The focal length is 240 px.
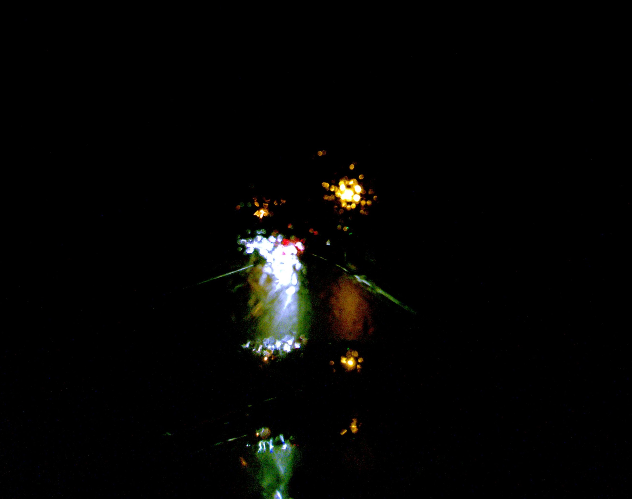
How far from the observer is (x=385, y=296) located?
7359 millimetres

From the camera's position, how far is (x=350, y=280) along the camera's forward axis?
36.9 ft

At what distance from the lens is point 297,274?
13877 millimetres

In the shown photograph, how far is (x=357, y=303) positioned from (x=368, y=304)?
31 centimetres

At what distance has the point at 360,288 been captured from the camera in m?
8.62

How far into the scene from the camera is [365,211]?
35.8 meters

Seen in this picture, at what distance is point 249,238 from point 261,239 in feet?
4.16

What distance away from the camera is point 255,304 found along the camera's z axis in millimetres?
6541

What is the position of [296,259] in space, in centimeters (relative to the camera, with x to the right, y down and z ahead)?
(-287, 142, 2872)

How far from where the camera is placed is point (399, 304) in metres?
6.37

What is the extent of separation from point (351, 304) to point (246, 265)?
48.7ft

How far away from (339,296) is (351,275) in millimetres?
5895

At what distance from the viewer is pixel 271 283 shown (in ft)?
33.3

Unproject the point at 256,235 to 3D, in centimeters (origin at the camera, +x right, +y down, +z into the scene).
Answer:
(-711, -133, 2622)

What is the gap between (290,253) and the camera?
93.4ft

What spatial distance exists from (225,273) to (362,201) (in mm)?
26419

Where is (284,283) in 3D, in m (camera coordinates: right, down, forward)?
(-1.51, 1.49, 9.99)

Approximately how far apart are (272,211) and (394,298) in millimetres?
21440
